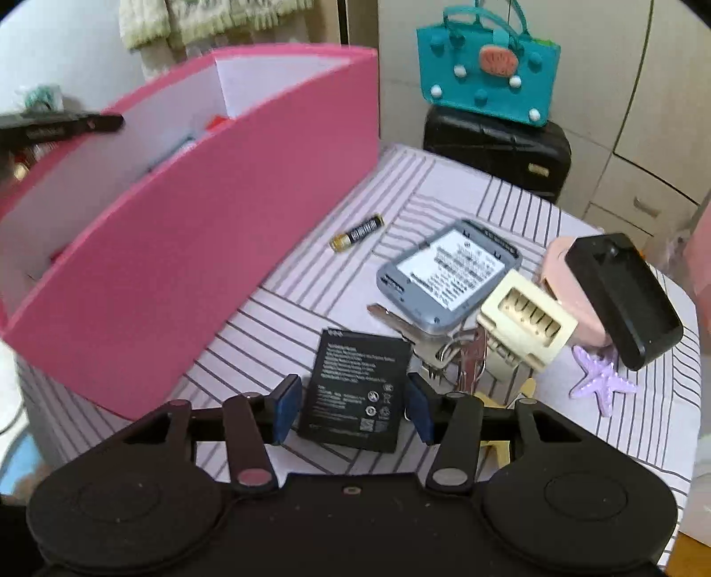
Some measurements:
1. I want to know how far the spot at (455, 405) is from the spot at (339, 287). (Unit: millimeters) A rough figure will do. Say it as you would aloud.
One hundred thirty-six millimetres
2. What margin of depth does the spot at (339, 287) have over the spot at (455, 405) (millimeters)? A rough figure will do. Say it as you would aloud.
One hundred twenty-four millimetres
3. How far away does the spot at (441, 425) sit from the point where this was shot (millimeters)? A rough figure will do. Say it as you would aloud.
Ninety-four millimetres
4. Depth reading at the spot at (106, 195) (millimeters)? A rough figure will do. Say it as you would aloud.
Two hundred forty-nine millimetres
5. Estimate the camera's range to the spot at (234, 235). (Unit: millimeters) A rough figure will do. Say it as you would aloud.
One hundred seventy-two millimetres
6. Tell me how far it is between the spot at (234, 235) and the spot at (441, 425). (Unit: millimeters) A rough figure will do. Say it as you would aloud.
One hundred forty-two millimetres
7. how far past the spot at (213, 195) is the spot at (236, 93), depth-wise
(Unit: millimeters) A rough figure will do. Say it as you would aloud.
One hundred fifty-three millimetres
